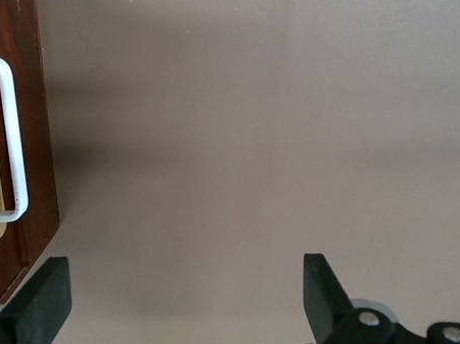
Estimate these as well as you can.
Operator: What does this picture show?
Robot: A dark brown wooden piece with a white handle at the left, next to a bare beige surface, with a gripper's black fingers at the bottom.
Operator: Would the handle located at 12,133 remain out ahead of the end effector after it moves 10 centimeters forward? Answer in JSON.
Robot: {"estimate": true}
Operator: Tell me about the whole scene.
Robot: Most of the view is a plain, greyish-beige surface with soft shadows on it. At the left edge is part of a dark reddish-brown wooden object with a white handle. Two dark gripper fingers reach in from the bottom.
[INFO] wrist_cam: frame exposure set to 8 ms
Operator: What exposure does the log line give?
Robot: 8 ms
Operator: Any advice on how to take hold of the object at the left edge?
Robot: Grip it by its white handle.
Operator: Compute the displacement from the fingertips to the point located at 21,49 in the end-effector frame. Measure in centimetres. Answer in JSON. Use signs: + is left and down and forward.
Robot: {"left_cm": 21.5, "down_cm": -7.9, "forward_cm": 32.7}
